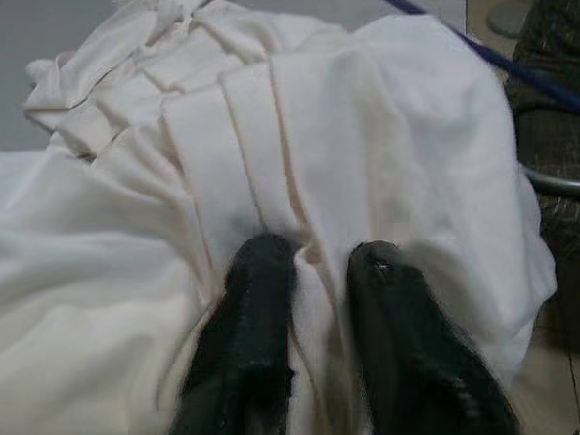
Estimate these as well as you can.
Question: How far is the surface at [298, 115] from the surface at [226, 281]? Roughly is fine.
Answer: About 46 mm.

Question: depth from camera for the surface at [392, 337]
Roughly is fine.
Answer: About 66 mm.

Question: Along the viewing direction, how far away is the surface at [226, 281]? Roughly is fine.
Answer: About 85 mm.

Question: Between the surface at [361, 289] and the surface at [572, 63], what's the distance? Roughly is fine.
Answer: About 746 mm.

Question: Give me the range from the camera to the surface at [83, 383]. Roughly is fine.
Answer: About 88 mm.

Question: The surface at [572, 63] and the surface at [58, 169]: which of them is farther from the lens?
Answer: The surface at [572, 63].

